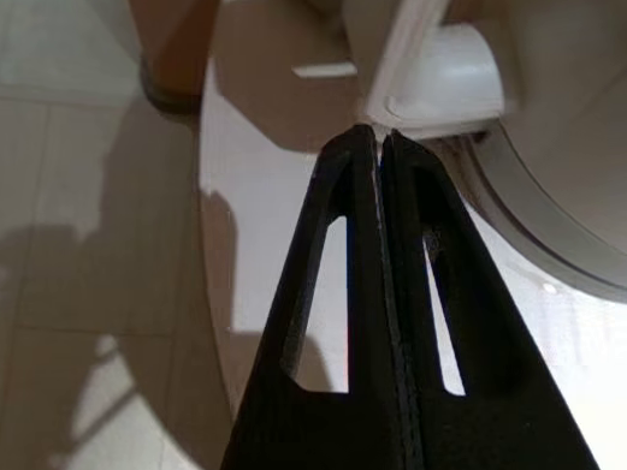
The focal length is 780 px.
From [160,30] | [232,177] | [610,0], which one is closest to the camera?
[610,0]

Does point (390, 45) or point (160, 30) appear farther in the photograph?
point (160, 30)

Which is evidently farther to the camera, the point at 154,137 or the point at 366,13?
the point at 154,137

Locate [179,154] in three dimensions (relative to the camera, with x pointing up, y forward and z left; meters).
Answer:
(0.116, 1.111, 0.190)

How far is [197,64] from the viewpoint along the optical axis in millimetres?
1005

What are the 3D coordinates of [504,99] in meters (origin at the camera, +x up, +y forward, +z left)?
(0.041, 0.234, -0.058)

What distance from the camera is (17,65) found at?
111.7 cm

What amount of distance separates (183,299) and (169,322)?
1.41 inches

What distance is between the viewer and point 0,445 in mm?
1009

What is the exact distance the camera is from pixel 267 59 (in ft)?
0.982

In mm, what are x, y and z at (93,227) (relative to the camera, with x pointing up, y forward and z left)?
(11, 1075, 302)

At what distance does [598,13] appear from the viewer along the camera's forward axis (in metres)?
0.185

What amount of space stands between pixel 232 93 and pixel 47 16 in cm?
95.4

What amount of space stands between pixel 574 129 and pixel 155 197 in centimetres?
92.5

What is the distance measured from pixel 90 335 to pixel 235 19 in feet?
2.691

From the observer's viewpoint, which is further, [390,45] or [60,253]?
[60,253]

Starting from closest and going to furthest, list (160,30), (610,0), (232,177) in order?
(610,0), (232,177), (160,30)

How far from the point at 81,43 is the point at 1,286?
1.205 feet

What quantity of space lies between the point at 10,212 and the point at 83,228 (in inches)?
4.06

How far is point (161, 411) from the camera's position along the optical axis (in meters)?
1.036

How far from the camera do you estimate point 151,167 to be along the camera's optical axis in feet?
3.608

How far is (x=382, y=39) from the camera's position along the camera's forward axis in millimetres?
199

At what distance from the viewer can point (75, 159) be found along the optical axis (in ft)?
3.587
